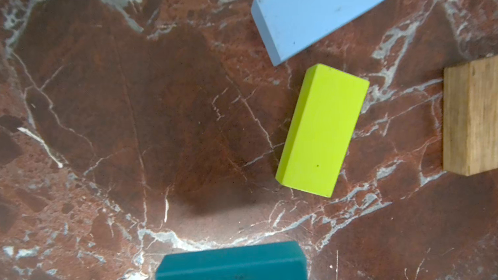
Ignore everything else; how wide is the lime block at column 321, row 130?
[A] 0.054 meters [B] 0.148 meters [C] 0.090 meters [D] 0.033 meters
[D] 0.033 meters
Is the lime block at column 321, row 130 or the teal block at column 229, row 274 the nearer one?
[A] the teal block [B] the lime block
[A] the teal block
